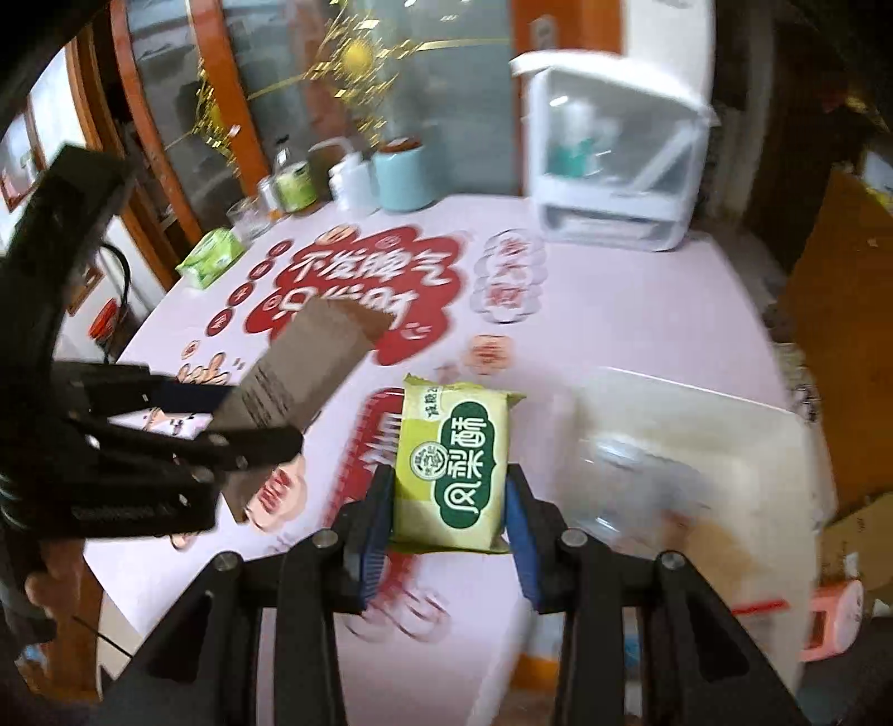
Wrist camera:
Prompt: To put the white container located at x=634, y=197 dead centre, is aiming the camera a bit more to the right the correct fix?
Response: Yes

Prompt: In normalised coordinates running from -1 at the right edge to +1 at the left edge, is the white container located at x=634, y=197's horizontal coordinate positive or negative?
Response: Negative

